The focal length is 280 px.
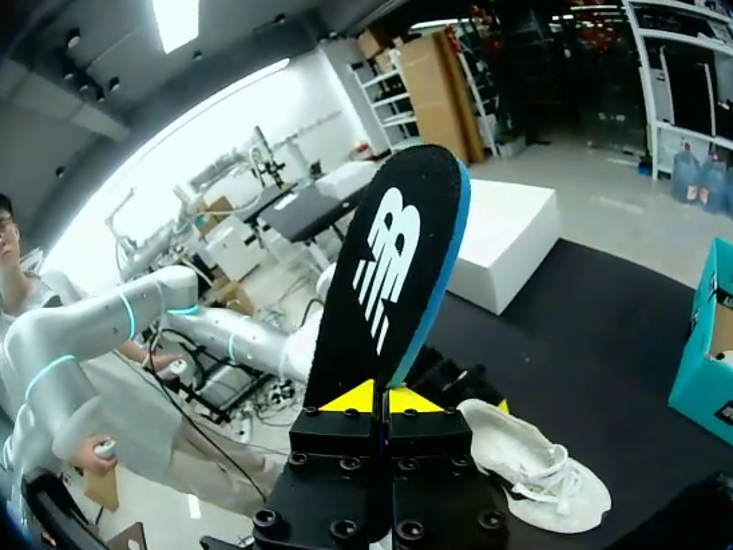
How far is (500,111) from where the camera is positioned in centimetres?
285.6

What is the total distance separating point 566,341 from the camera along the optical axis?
1.377 ft

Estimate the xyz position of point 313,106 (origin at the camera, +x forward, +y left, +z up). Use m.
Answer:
(4.208, 0.945, 2.894)

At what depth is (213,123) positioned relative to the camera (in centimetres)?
356.4

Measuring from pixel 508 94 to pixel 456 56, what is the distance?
0.878 meters

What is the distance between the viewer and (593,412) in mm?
300

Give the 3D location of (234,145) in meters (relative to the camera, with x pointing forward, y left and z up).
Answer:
(1.318, 0.729, 0.709)

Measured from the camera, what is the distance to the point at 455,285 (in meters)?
0.619

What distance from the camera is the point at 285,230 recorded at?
1.687 metres

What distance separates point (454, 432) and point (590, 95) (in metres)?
4.606

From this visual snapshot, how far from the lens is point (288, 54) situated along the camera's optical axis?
353.1 centimetres

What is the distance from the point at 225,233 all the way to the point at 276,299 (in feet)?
4.639

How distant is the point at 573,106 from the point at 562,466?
477.4 cm

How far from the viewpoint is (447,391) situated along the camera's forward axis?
370 millimetres

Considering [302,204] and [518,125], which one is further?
[518,125]

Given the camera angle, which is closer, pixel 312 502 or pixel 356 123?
pixel 312 502

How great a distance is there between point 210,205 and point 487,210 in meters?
4.154

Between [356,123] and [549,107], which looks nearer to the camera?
[549,107]

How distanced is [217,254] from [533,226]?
12.135 feet

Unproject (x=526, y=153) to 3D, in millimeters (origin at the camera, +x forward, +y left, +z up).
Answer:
(2835, -1926, 1509)

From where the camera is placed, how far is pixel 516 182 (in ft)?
7.997

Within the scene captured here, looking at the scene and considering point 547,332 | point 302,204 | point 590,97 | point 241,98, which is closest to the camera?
point 547,332

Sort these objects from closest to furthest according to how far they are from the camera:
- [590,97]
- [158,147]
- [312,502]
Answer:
[312,502]
[590,97]
[158,147]
